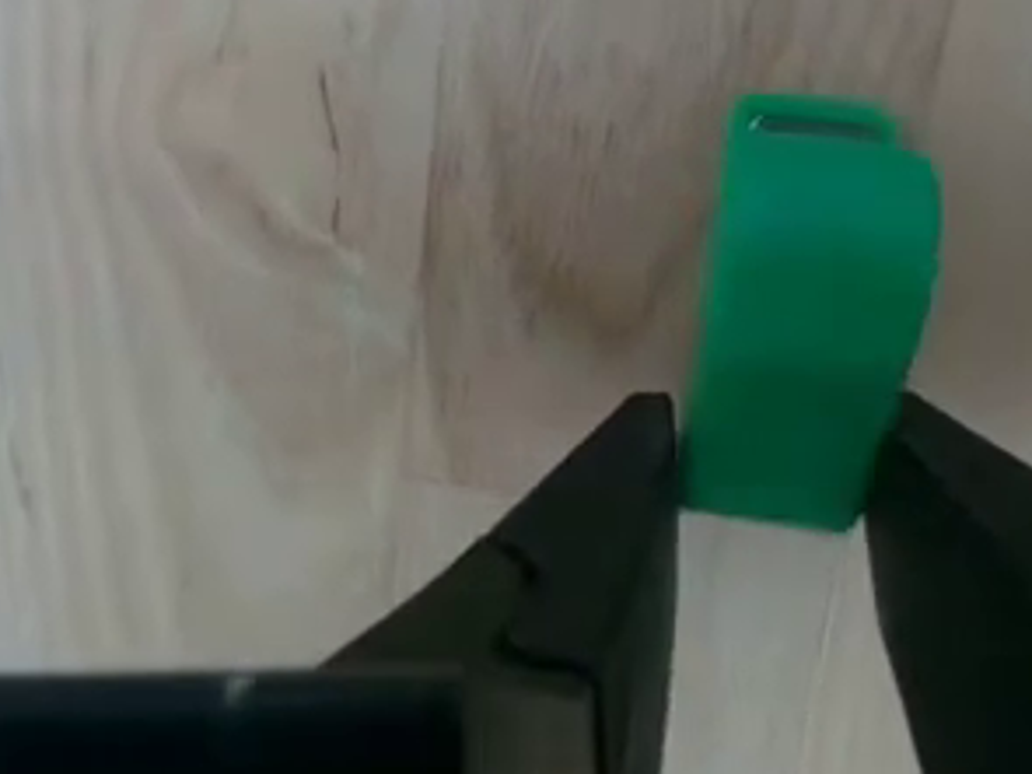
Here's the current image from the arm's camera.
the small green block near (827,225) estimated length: 1.5 in.
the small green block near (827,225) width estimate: 0.7 in.
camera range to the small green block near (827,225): 3.5 in.
